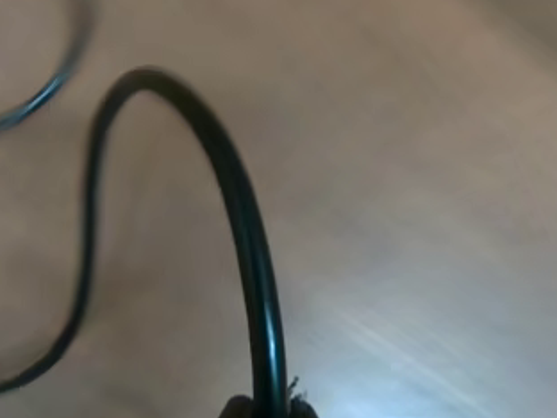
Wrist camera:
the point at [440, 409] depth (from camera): 10.4 inches
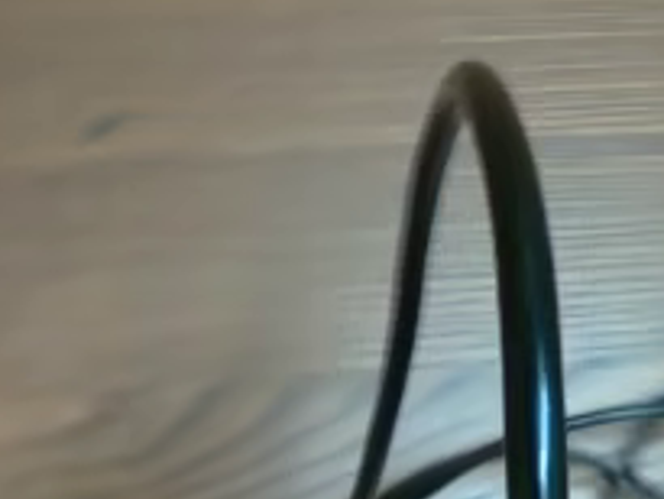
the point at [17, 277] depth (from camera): 15.9 inches
